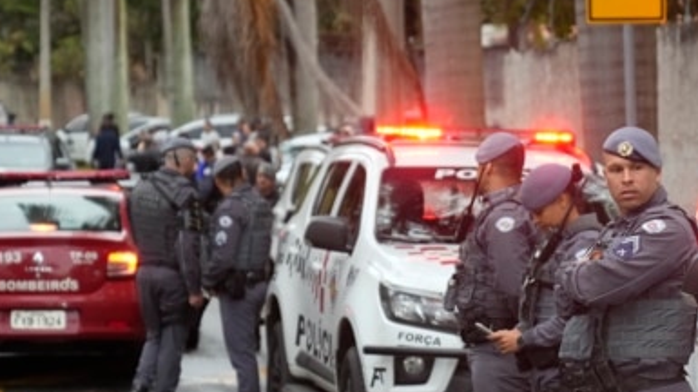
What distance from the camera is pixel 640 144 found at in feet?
27.8

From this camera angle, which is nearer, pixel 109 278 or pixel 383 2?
pixel 109 278

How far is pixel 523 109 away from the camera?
35.8 metres

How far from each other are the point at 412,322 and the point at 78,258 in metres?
6.54

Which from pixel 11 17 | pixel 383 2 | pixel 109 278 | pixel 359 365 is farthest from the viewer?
pixel 11 17

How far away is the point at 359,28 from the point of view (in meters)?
21.7

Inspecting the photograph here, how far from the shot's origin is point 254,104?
29879 millimetres

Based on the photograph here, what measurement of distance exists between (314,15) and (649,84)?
2871cm

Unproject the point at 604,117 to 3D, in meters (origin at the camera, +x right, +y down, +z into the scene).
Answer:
(2.00, -0.62, 18.15)

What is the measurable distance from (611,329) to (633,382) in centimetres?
21

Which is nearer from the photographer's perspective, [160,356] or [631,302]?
[631,302]

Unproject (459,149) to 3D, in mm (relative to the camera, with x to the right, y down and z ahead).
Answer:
(651, -272, 13663)

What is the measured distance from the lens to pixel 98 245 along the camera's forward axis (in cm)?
1840

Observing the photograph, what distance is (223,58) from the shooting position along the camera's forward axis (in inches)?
1245

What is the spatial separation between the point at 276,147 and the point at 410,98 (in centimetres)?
1533

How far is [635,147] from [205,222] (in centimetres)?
776

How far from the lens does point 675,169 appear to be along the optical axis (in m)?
27.3

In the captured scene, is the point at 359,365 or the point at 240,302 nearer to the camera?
the point at 359,365

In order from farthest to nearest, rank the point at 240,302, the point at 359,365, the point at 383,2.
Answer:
the point at 383,2 → the point at 240,302 → the point at 359,365

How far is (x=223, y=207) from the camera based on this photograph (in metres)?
14.9

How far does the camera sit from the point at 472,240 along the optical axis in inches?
405

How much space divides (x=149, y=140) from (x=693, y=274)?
90.4 ft

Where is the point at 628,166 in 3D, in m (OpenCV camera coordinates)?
(1.02, -0.11, 8.47)
